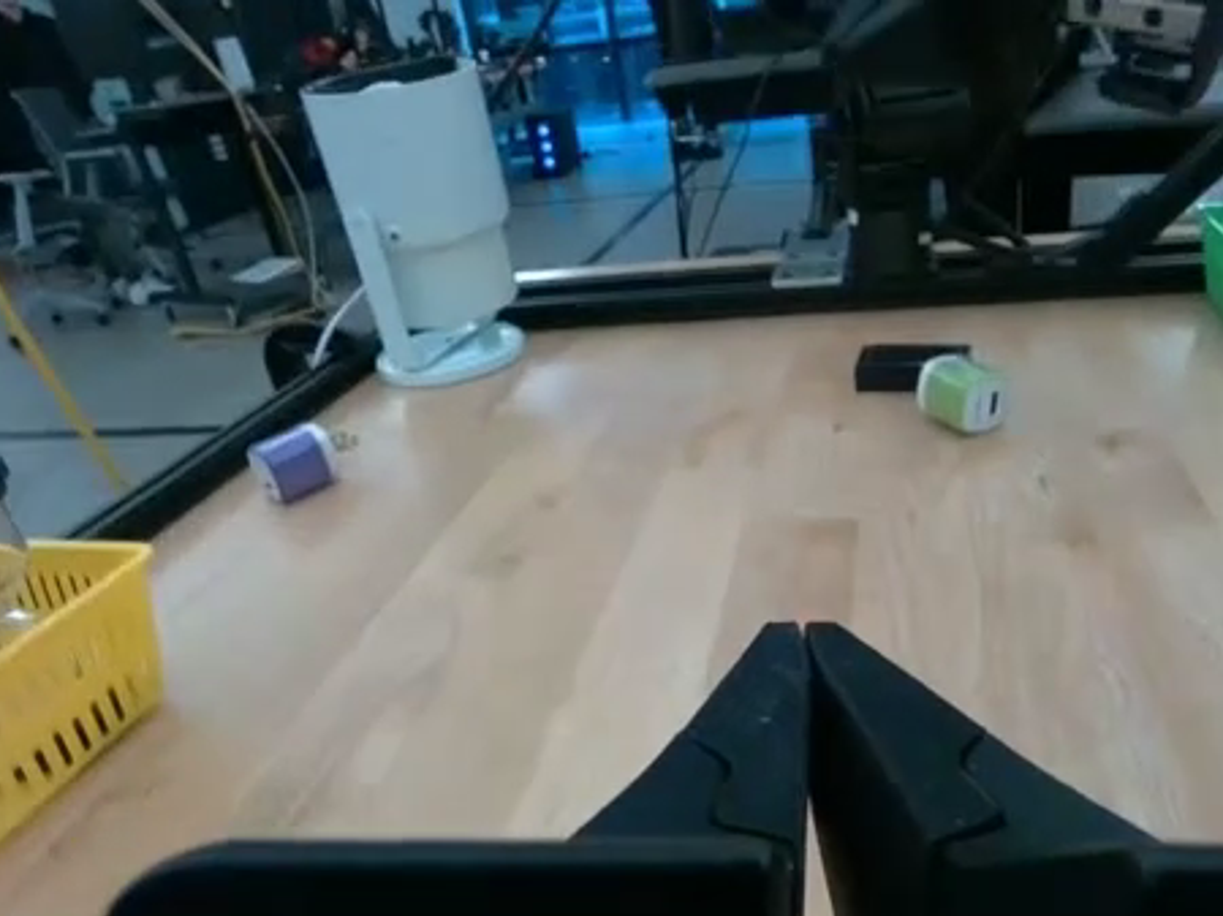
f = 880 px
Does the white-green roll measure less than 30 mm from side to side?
No.

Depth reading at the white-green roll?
It's about 421 mm away.

